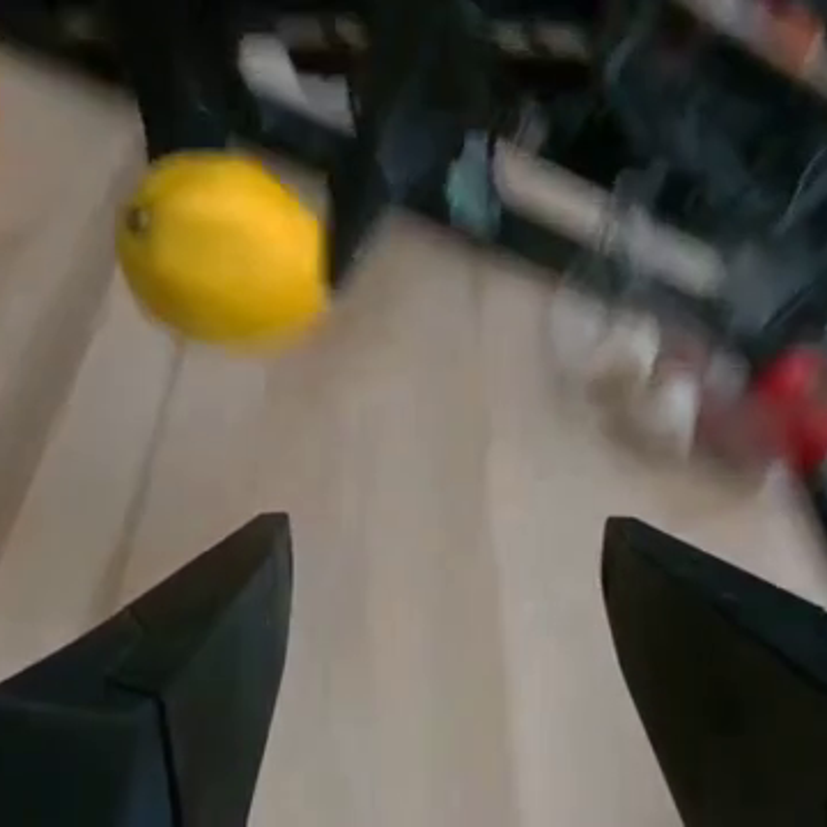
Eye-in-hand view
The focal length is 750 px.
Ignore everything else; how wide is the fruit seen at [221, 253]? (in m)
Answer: 0.050 meters
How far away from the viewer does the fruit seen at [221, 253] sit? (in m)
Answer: 0.177 meters
